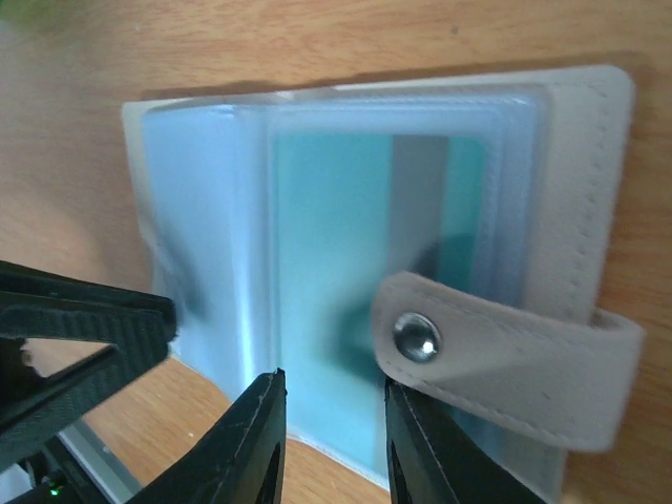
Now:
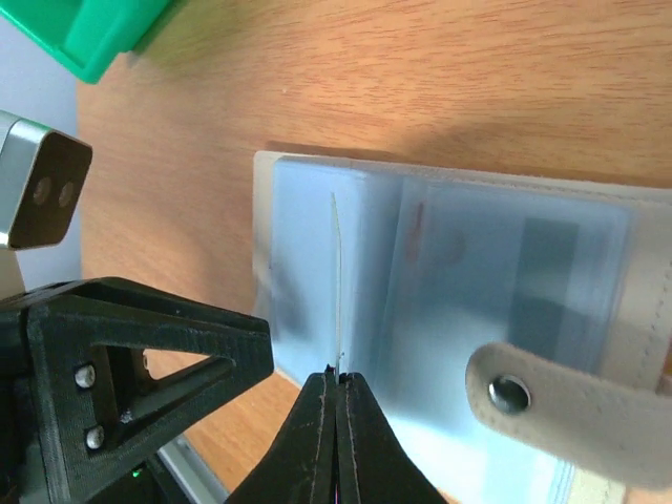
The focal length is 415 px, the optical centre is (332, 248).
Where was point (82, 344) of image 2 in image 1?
out of view
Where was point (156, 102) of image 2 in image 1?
[19, 68]
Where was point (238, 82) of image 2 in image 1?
[93, 28]
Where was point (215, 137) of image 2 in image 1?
[81, 98]
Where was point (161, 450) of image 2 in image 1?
[82, 461]
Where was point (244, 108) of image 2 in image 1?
[102, 58]
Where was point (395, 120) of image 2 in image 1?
[247, 40]
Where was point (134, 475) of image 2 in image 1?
[54, 493]
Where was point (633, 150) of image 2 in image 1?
[489, 24]
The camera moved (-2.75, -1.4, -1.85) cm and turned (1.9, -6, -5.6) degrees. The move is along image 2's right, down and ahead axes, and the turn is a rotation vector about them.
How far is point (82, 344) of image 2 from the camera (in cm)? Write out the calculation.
Match in image 1: out of view, so can't triangulate
Depth by eye ≈ 13.1 cm
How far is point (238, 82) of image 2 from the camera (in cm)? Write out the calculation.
Match in image 1: (93, 28)
Lens distortion: small
With the camera's turn undone = (93, 28) rotated by (-1.9, 6, 5.6) degrees = (171, 37)
Shift in x = 171 - 238 = -67 px
Pixels from centre = 171 - 332 = -161 px
Depth = (focal length · move right - pixels from centre · move ahead) / shift = (415 · (-2.75) - (-161) · (-1.85)) / (-67) = (-1141.25 - 297.85) / (-67) = -1439.1 / (-67) = 21.5 cm
